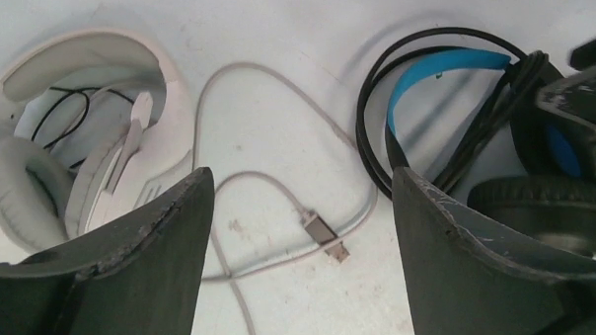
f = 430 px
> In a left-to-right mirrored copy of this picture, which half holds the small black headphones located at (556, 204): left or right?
left
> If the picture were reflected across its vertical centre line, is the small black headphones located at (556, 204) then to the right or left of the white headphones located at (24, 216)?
left
